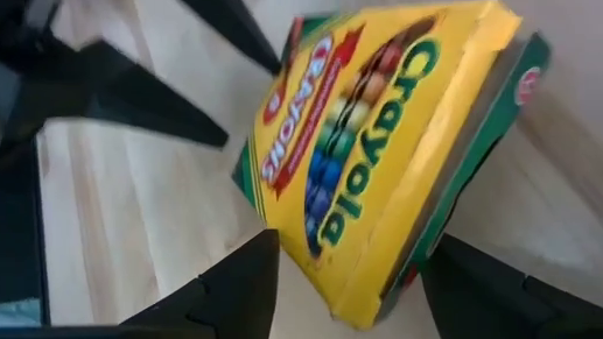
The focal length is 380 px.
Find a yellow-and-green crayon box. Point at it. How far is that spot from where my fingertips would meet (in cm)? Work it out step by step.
Where the fingertips would meet: at (358, 251), depth ≈ 10.9 cm
Yellow-and-green crayon box: at (405, 83), depth ≈ 7.9 cm
Ahead = object depth - fingertip depth = 7.9 - 10.9 = -3.0 cm
Right of the fingertips ≈ 0.7 cm
Down from the fingertips ≈ -4.0 cm
Total distance = √(ahead² + right² + down²) = √((-3.0)² + 0.7² + (-4.0)²) = 5.0 cm
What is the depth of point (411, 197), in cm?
7.5
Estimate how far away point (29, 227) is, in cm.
34.0
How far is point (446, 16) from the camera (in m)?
0.07
